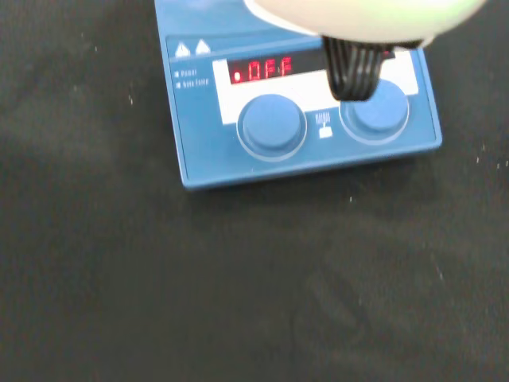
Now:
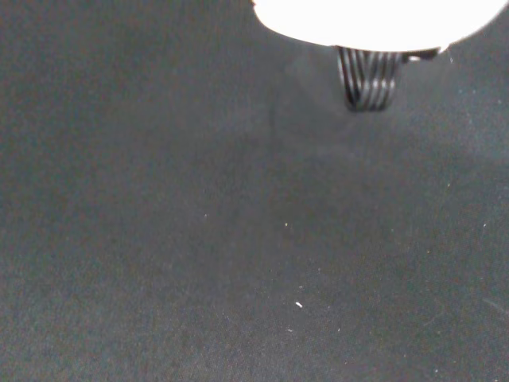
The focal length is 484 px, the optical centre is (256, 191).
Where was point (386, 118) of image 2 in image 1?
[392, 327]
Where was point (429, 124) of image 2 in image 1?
[429, 333]
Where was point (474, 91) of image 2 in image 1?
[464, 304]
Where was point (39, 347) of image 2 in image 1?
out of view
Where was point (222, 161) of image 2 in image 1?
[250, 367]
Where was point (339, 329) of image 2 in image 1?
out of view
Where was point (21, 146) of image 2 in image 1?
[73, 354]
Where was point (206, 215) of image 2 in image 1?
out of view
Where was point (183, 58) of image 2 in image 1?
[216, 274]
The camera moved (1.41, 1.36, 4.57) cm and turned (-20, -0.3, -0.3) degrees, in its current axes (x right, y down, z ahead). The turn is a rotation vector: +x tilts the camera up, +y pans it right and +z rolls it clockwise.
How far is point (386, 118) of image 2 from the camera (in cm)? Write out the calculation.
Match in image 1: (392, 327)
Lens distortion: small
Without the rotation = (392, 327) rotated by (20, 0.3, 0.3) degrees = (390, 155)
Shift in y = 155 - 118 = 37 px
Pixels from centre = 155 - 191 = -36 px
Depth = (focal length · move down - pixels from centre · move ahead) / shift = (484 · 1.36 - (-36) · 4.57) / 37 = (658.24 - (-164.52)) / 37 = 822.76 / 37 = 22.2 cm
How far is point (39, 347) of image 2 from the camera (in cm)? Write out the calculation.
Match in image 1: out of view, so can't triangulate
Depth ≈ 22.0 cm
